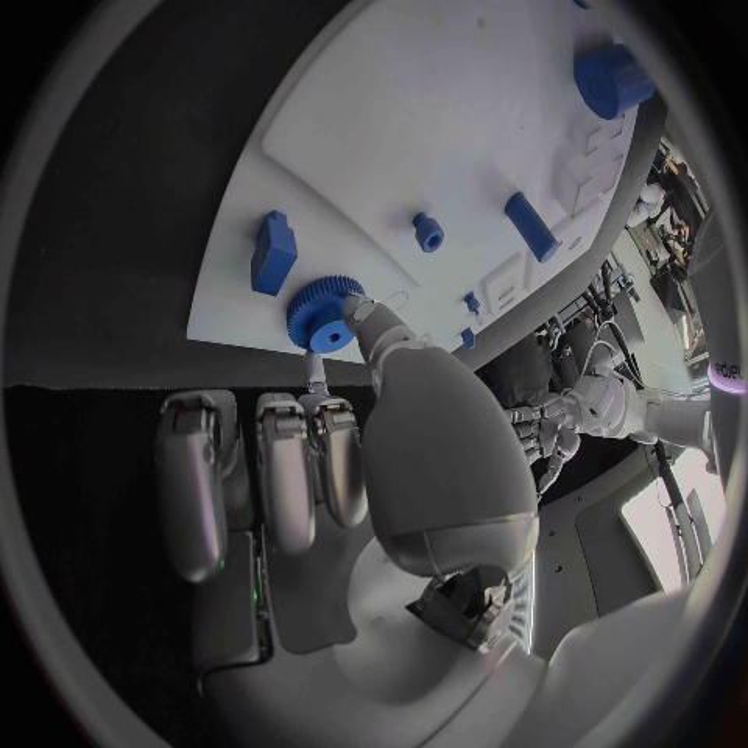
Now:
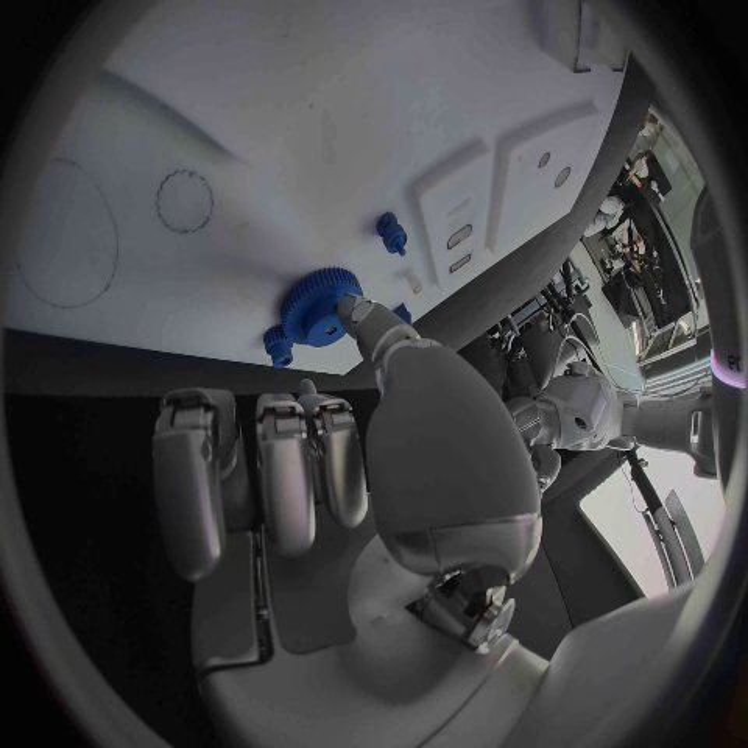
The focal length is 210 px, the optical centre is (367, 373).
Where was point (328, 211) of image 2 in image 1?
[446, 295]
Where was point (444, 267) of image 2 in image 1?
[497, 306]
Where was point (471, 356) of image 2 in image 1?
[516, 354]
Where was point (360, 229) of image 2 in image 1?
[457, 299]
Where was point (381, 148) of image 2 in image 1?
[473, 270]
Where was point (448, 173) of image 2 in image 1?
[501, 271]
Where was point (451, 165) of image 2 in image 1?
[503, 266]
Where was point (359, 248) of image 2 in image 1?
[455, 306]
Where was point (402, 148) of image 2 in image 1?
[482, 267]
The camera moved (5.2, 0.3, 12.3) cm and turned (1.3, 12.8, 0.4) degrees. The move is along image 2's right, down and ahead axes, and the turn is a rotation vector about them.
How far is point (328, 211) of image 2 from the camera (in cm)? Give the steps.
Match in image 1: (446, 295)
Lens distortion: too large to triangulate
Depth ≈ 8.8 cm
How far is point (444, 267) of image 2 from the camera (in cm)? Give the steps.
Match in image 1: (497, 306)
Lens distortion: too large to triangulate
Depth ≈ 16.5 cm
